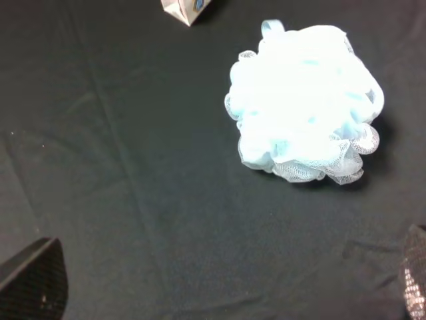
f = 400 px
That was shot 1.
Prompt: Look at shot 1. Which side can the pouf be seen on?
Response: right

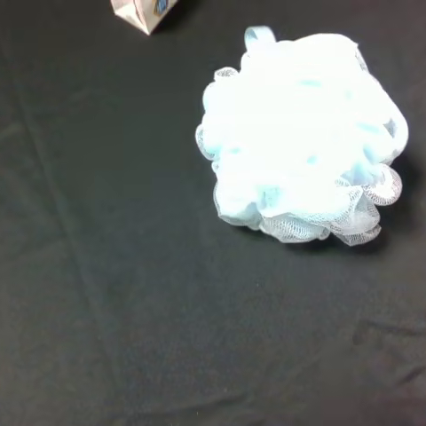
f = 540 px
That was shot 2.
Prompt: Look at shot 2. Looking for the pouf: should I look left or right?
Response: right

